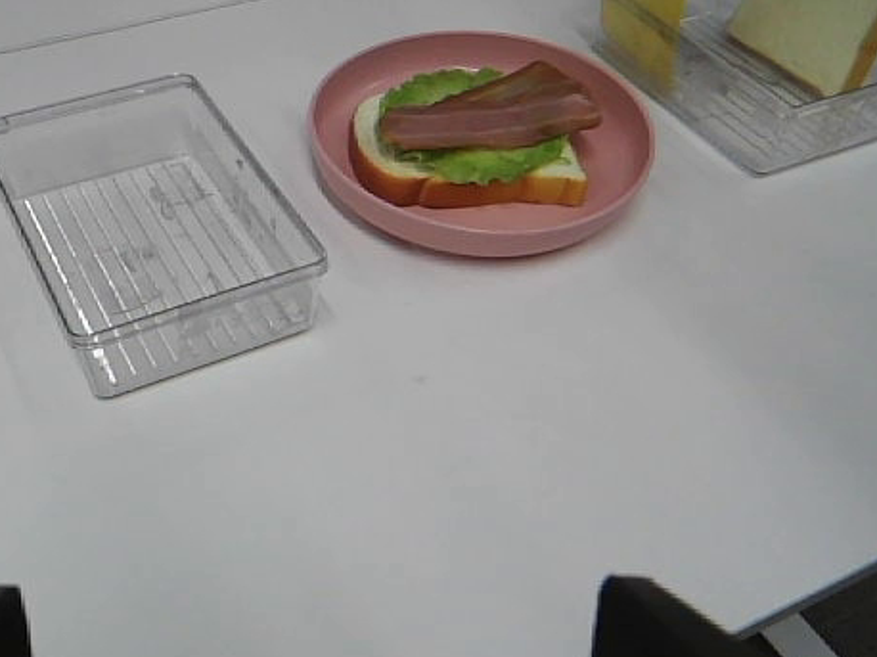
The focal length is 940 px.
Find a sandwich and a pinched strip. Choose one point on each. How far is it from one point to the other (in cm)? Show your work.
Sandwich: at (458, 135), depth ≈ 55.7 cm
Pinched strip: at (535, 104), depth ≈ 57.1 cm
Offset in the image plane ≈ 5.3 cm
Depth offset = 57.1 - 55.7 = 1.4 cm
Straight-line distance = √(offset in the image plane² + depth offset²) = √(5.3² + 1.4²) = 5.5 cm
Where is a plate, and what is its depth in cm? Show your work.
Location: (615, 152)
Edges: (313, 143), (653, 143)
Span in the image = 653 - 313 = 340 px
Actual span ≈ 20.3 cm
Depth = focal length · actual span / span in the image = 940 · 20.3 / 340 = 56.1 cm
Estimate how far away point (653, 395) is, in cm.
47.8
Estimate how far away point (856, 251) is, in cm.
55.3
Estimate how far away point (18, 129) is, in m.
0.54
